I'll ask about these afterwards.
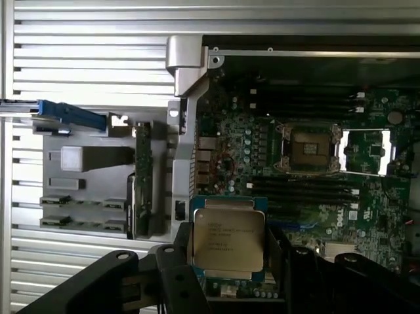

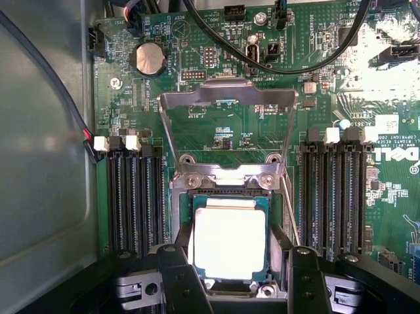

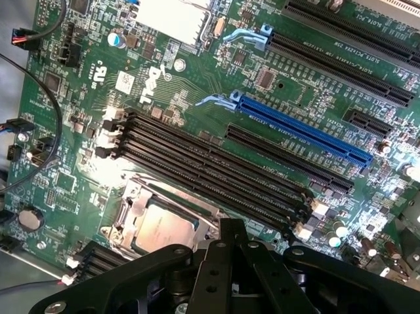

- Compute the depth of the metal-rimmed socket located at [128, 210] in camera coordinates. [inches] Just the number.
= 8.1
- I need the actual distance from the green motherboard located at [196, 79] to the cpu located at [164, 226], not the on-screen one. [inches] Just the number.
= 4.4
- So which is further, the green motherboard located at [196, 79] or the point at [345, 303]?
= green motherboard located at [196, 79]
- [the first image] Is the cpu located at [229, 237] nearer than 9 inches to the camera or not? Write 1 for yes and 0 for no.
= 1
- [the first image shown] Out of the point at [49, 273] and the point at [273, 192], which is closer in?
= point at [273, 192]
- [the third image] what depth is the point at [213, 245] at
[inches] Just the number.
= 4.4
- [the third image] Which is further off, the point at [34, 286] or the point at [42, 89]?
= point at [34, 286]
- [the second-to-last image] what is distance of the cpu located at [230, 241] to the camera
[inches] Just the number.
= 5.9
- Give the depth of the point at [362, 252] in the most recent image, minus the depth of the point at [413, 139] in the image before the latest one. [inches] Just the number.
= 1.2
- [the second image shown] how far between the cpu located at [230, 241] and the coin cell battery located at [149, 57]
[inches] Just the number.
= 4.9
